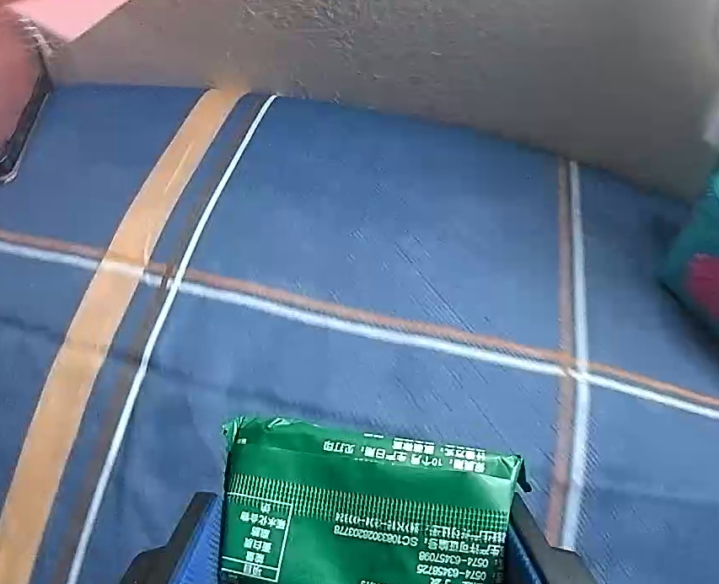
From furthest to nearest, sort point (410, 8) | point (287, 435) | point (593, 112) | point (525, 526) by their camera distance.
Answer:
point (593, 112)
point (410, 8)
point (287, 435)
point (525, 526)

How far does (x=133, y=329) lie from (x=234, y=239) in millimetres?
69

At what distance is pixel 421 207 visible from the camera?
0.928ft

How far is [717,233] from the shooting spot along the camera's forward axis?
22.6 centimetres

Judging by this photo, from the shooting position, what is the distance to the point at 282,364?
22.6 centimetres

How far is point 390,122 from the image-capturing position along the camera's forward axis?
0.322 m

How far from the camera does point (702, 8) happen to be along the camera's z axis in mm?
210

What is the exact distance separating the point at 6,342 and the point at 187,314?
10.0cm

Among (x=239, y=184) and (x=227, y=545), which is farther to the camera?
(x=239, y=184)

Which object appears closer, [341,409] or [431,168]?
[341,409]

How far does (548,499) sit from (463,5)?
0.259m

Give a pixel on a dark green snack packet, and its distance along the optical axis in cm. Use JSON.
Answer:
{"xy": [372, 517], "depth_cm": 10.2}

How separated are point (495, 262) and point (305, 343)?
0.109m

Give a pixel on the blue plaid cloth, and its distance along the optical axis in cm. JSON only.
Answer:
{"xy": [356, 297], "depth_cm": 24.8}

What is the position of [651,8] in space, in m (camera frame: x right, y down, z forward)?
(0.159, -0.165, 0.224)

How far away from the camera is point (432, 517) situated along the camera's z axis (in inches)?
3.95

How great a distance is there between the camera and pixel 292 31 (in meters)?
0.290

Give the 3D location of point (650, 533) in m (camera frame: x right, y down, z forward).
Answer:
(0.138, 0.107, 0.195)

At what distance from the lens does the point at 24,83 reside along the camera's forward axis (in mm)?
293
